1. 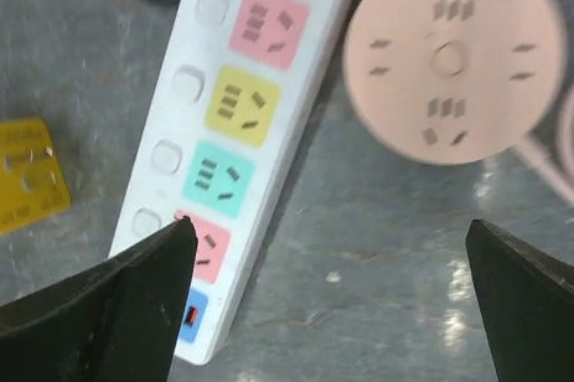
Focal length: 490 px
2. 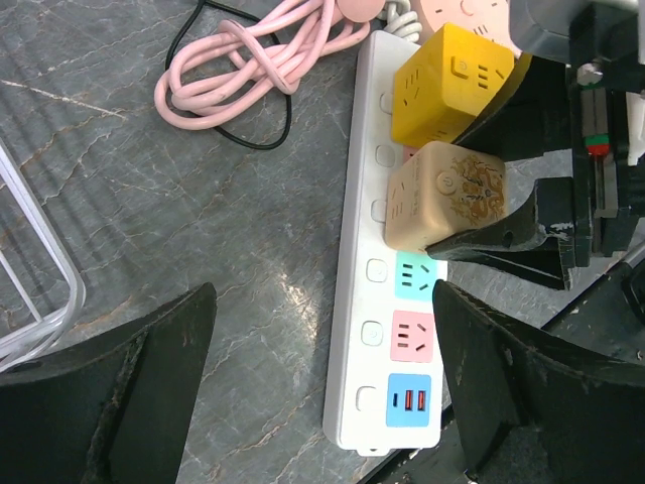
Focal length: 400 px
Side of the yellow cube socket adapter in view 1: left.
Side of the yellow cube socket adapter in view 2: right.
